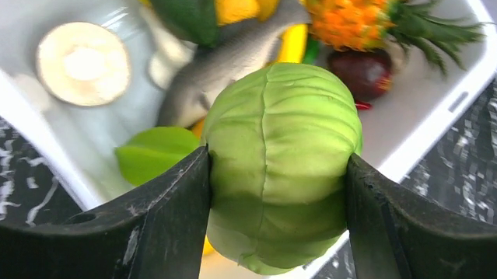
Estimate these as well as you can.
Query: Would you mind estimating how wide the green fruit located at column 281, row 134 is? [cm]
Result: It's about 5.2 cm across.
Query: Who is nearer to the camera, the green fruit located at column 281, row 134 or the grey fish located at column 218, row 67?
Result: That's the green fruit.
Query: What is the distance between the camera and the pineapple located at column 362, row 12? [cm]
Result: About 34.8 cm.
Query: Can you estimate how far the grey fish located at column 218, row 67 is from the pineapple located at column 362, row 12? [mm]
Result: Somewhere around 158 mm.
